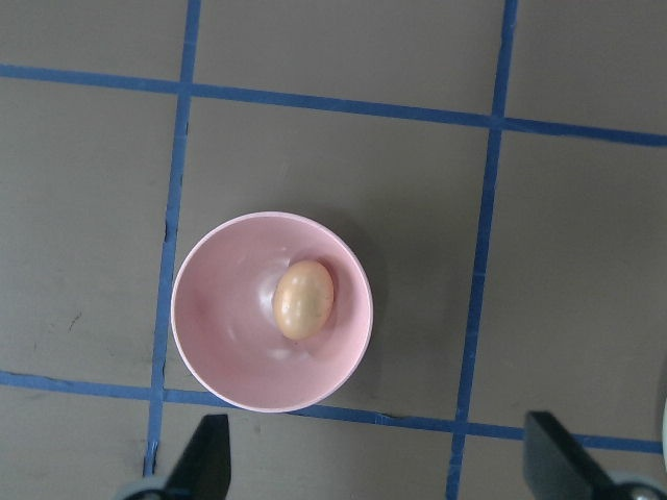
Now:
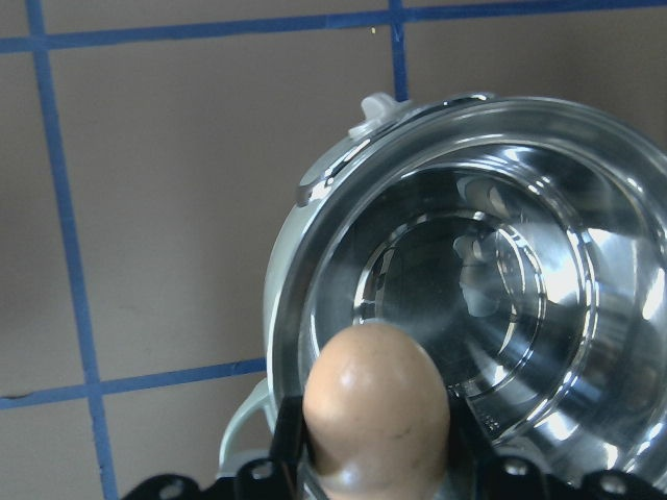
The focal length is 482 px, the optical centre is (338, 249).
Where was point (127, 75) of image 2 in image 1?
[562, 163]
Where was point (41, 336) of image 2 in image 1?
[429, 370]
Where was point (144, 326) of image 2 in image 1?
[518, 382]
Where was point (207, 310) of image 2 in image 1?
[576, 381]
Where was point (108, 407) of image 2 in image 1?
[468, 447]
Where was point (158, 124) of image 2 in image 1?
[577, 209]
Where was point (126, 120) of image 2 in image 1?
[551, 200]
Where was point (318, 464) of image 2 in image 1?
moved
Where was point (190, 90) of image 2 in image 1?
[612, 185]
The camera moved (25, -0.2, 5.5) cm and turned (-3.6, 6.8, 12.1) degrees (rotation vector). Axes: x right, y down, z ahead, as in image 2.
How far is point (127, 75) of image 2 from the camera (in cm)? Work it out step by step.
In image 1: (562, 163)
Lens distortion: small
With the camera's turn undone = (562, 163) rotated by (3.6, -6.8, -12.1) degrees = (474, 98)
Shift in x = 474 − 127 = 347 px
Pixels from centre = 474 − 338 = 136 px
Depth = (focal length × move right − pixels from centre × move ahead) / shift = (482 × 25 − 136 × 5.5) / 347 = (12050 − 748) / 347 = 11302 / 347 = 32.6 cm
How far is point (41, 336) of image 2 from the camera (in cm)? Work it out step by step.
In image 1: (429, 370)
Lens distortion: small
With the camera's turn undone = (429, 370) rotated by (3.6, -6.8, -12.1) degrees = (390, 322)
Shift in x = 390 − 41 = 349 px
Pixels from centre = 390 − 338 = 52 px
Depth = (focal length × move right − pixels from centre × move ahead) / shift = (482 × 25 − 52 × 5.5) / 349 = (12050 − 286) / 349 = 11764 / 349 = 33.7 cm
